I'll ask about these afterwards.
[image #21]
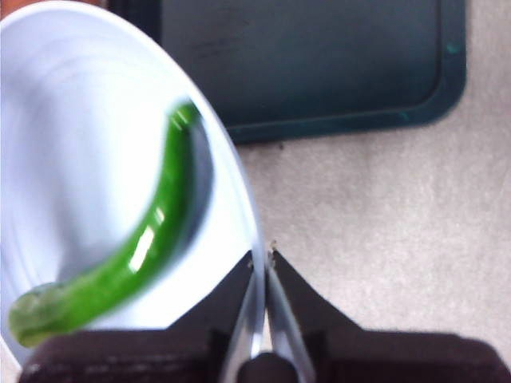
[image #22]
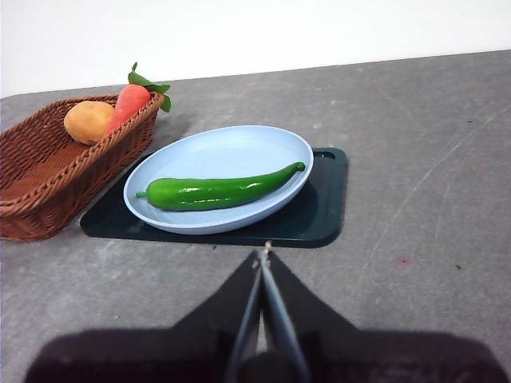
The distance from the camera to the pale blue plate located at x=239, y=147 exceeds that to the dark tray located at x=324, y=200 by 9.4 centimeters.
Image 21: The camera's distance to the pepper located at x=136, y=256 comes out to 16.1 centimeters.
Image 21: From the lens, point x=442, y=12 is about 19.4 centimeters away.
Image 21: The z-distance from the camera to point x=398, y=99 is 20.6 centimeters.
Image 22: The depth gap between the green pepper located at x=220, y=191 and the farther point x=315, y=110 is 19.8 centimeters.
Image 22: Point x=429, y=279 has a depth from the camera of 25.7 centimeters.
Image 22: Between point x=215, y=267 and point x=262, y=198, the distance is 8.7 centimeters.
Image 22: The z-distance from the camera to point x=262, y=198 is 35.3 centimeters.
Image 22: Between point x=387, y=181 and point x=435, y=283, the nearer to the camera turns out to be point x=435, y=283.
